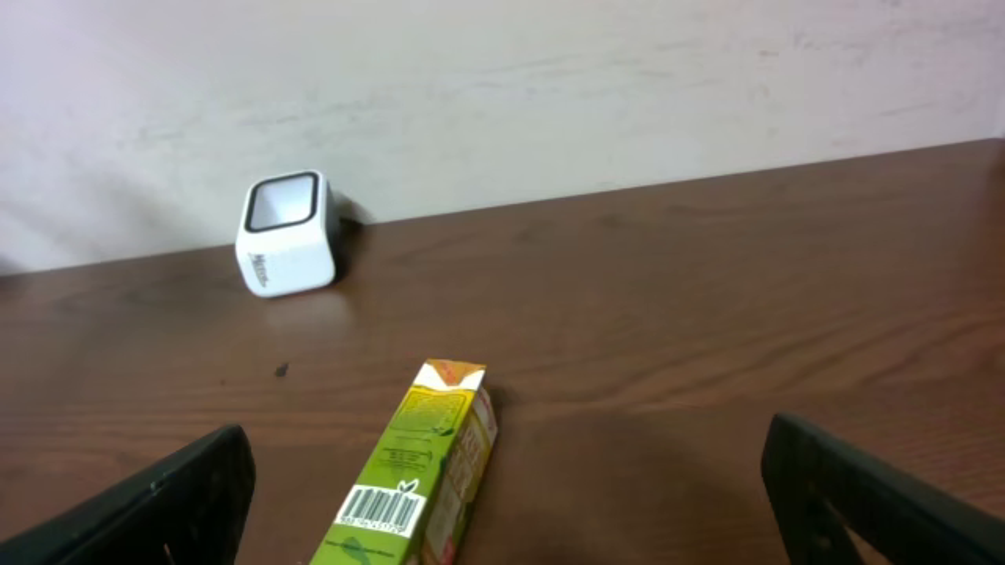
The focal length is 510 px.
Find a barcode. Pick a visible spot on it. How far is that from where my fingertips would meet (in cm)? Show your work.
Where the fingertips would meet: pixel (496, 467), depth ≈ 9.5 cm
Barcode: pixel (379, 509), depth ≈ 21.7 cm
Forward = object depth - fingertip depth = 21.7 - 9.5 = 12.2 cm
Right of the fingertips ≈ -5.1 cm
Down from the fingertips ≈ 6.3 cm
Straight-line distance = sqrt(forward^2 + right^2 + down^2) = sqrt(12.2^2 + (-5.1)^2 + 6.3^2) = 14.6 cm
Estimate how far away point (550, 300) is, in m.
0.432
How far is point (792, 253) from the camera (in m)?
0.437
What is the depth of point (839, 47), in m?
0.527
